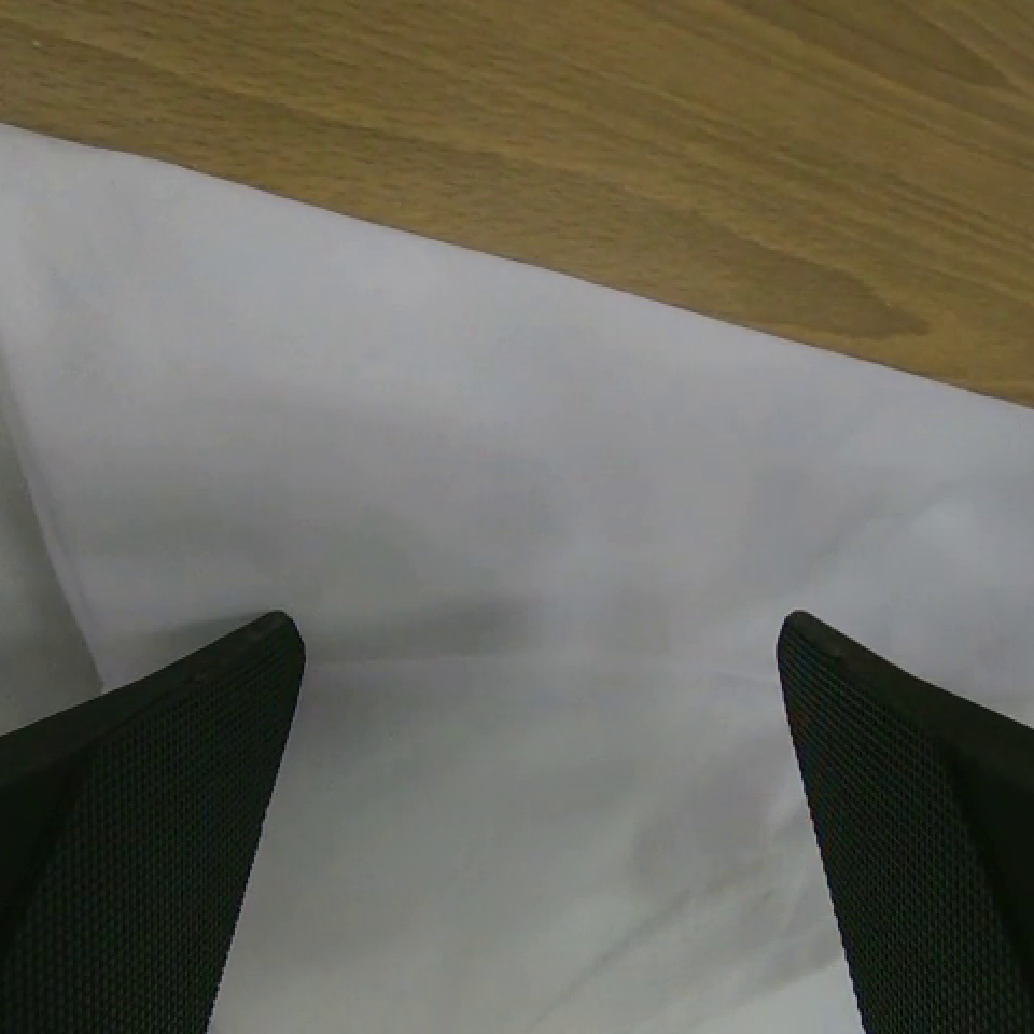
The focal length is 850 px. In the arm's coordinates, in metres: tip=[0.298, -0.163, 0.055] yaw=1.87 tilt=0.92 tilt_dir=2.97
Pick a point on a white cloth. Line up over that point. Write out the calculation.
White cloth: at (537, 505)
Going straight down, the gripper lands at: (445, 600)
Gap right in the image ≈ 0.022 m
Gap up in the image ≈ 0.020 m
Image right, in the arm's axes = (cos(yaw), sin(yaw)) = (cos(1.87), sin(1.87)) = (-0.295, 0.956)
Image up, in the arm's axes = (-sin(yaw), cos(yaw)) = (-0.956, -0.295)
Move = gap right · image right + gap up · image up = 0.022 · (-0.295, 0.956) + 0.020 · (-0.956, -0.295) = (-0.026, 0.015) m
New position = tip + move = (0.298, -0.163) + (-0.026, 0.015) = (0.272, -0.148) m
Length of the move = √((-0.026)² + 0.015²) = 0.030 m
Already lined up (within 0.02 m)? 0.030 ≥ 0.02, so no
